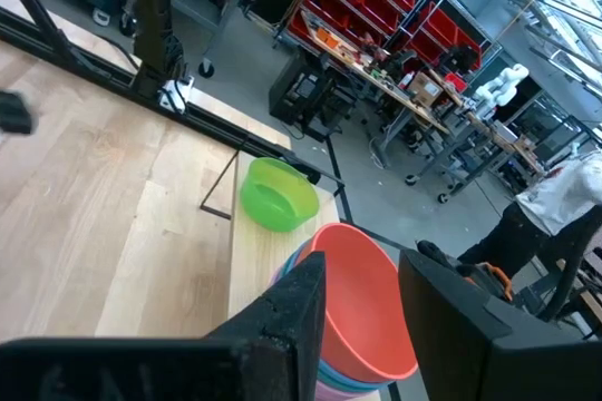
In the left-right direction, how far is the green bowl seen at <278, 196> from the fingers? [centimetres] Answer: 7.8 to the left
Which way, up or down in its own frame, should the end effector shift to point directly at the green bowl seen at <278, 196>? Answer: down
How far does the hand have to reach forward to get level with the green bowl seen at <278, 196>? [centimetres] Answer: 40.9
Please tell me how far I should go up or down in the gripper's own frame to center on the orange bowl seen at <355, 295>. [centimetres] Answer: 15.8 down
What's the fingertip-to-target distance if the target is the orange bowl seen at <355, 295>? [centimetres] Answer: 26.6
